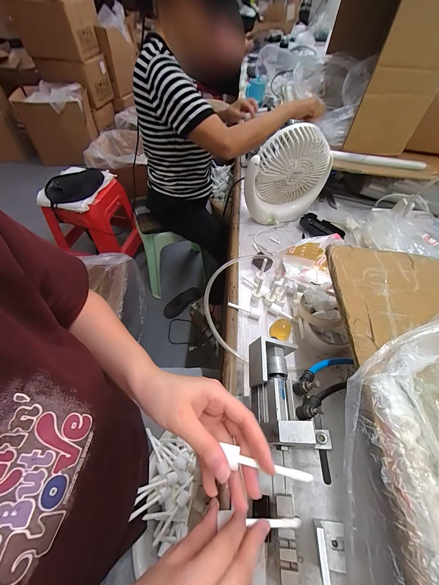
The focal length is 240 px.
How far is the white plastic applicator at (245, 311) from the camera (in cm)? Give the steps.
Endpoints: (227, 304), (260, 315)
True size ≈ 6.6 cm
Size in pixels = √((260 − 227)² + (315 − 304)²) = 35 px
Distance from the camera = focal length × true size ÷ size in pixels = 240 × 6.6 ÷ 35 = 45.3 cm
